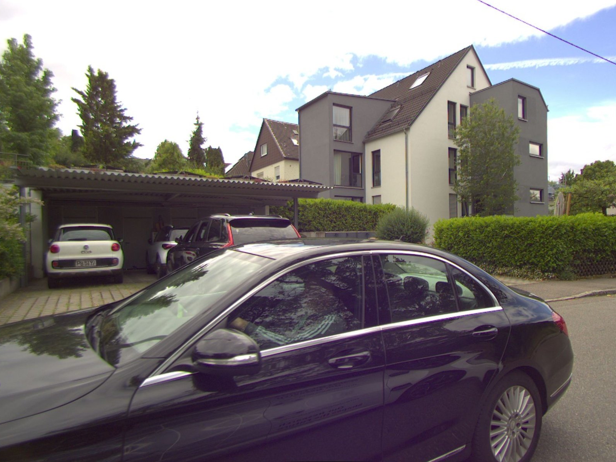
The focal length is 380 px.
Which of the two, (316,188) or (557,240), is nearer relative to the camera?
(557,240)

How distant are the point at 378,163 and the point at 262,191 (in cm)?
1209

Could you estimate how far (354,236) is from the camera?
1995cm

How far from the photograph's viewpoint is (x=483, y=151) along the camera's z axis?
20296mm

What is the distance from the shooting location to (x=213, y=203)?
17.9m

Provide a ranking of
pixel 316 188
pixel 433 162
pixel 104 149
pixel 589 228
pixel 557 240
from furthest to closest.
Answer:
pixel 104 149, pixel 433 162, pixel 316 188, pixel 589 228, pixel 557 240

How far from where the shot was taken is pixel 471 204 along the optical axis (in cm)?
2505

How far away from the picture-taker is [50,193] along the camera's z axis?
13361 mm

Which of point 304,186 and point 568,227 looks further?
point 304,186

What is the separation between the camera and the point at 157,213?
1628cm

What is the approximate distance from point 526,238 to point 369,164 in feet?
48.6

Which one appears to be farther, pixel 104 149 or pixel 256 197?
pixel 104 149

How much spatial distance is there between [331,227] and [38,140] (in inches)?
515

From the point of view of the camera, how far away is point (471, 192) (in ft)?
69.2

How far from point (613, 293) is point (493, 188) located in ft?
40.0

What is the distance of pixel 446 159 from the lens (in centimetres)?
2392

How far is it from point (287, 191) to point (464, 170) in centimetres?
1152

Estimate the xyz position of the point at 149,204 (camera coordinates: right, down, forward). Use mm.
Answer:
(-6526, -1043, 16144)

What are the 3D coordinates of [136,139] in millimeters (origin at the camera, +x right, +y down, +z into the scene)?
(-13147, -6698, 30019)

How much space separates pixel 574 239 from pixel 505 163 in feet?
31.8

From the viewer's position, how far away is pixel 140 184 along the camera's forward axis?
1231cm

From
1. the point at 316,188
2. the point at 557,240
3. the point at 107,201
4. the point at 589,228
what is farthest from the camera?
the point at 107,201

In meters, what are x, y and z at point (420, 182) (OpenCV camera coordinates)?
(6.84, -2.84, 22.66)
